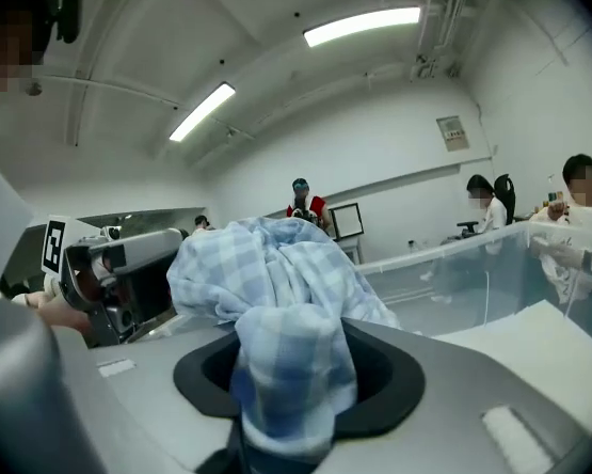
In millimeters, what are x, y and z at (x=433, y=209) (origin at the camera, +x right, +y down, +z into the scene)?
(2126, -418, 2017)

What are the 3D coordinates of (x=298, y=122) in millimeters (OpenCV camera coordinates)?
(31, -2000, 2456)

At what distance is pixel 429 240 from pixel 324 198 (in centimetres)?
187.0

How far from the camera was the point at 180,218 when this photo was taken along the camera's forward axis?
4.047 m

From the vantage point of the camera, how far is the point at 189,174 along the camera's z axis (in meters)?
3.103

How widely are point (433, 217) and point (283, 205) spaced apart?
255.4cm

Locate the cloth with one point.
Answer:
(288, 372)

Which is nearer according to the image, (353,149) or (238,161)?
(353,149)

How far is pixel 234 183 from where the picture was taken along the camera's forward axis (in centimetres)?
323.4

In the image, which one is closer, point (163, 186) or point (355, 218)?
point (355, 218)

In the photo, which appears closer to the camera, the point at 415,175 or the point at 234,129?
the point at 415,175

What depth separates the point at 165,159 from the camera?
2.611 m

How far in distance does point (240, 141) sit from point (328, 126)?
1.757 metres

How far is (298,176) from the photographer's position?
2.698 meters

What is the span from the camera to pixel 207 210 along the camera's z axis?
345.1cm

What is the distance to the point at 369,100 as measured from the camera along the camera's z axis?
1.960 metres

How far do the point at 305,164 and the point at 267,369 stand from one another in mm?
2838

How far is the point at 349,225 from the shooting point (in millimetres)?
2158
